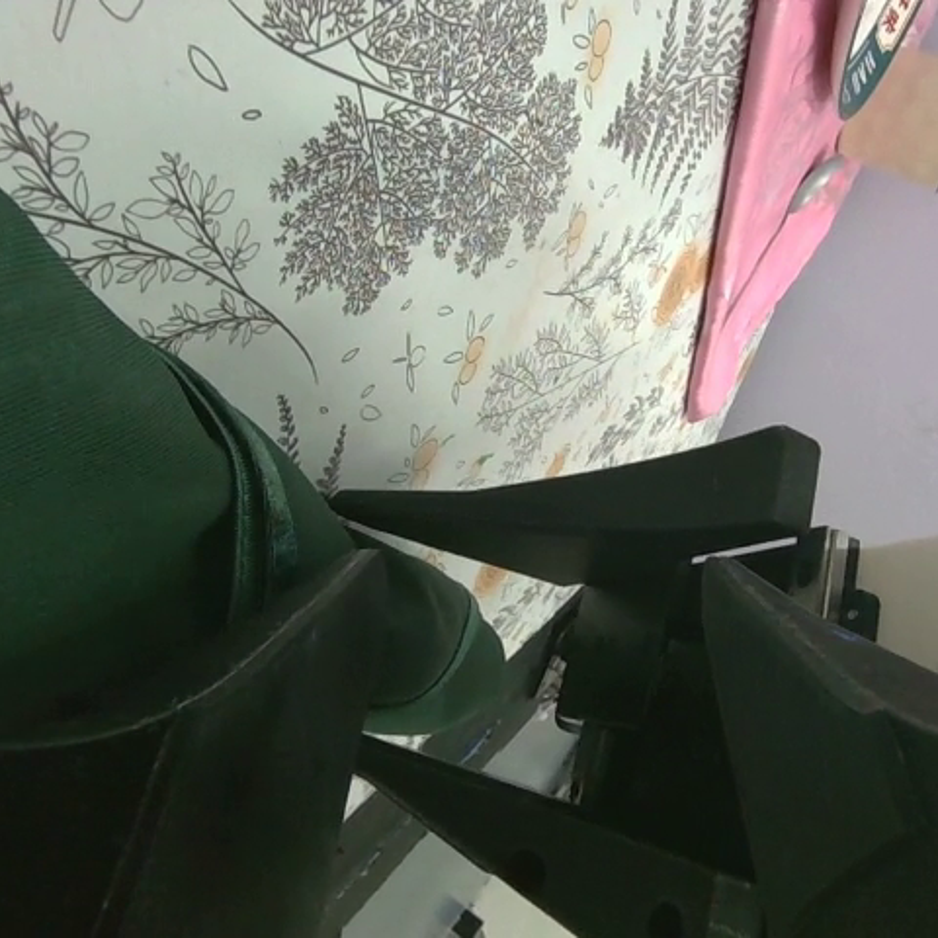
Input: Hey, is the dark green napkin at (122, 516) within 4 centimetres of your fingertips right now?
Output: Nope
